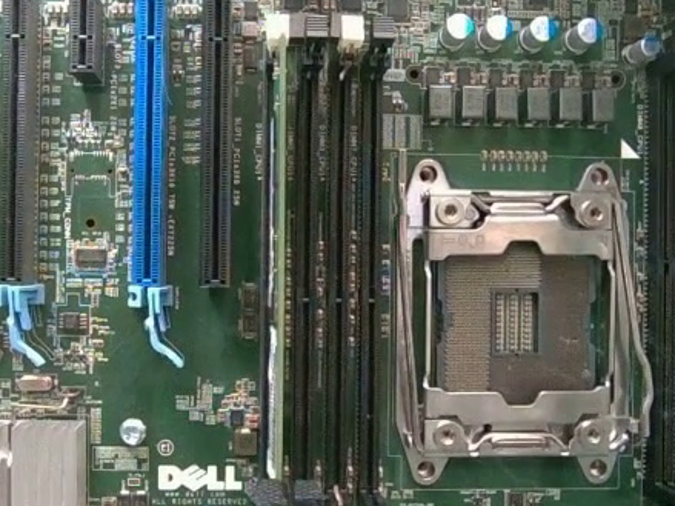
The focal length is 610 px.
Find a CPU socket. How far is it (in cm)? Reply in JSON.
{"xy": [520, 331], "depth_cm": 19.5}
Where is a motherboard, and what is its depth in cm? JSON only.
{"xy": [191, 213], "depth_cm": 19.5}
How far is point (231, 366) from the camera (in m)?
0.195
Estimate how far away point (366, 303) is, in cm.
19.3
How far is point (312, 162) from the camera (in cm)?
19.4
